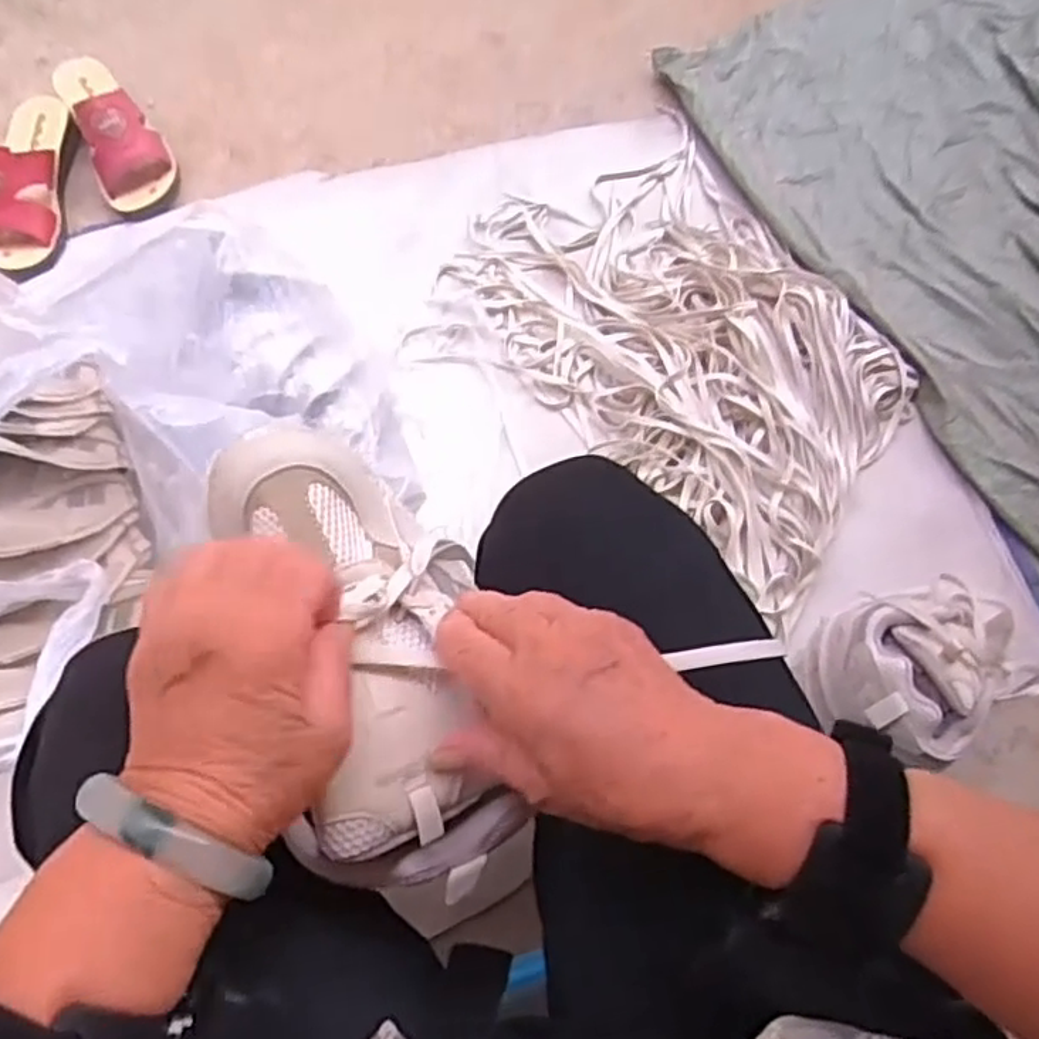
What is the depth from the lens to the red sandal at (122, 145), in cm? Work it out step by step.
Edge pixels: (82, 56), (152, 209)
Actual span across the view ≈ 19.2 cm
Span in the image = sqrt((152 - 82)^2 + (209 - 56)^2) = 168 px
Focal length ≈ 830 px
Depth = focal length * actual span / span in the image = 830 * 19.2 / 168 = 94.9 cm
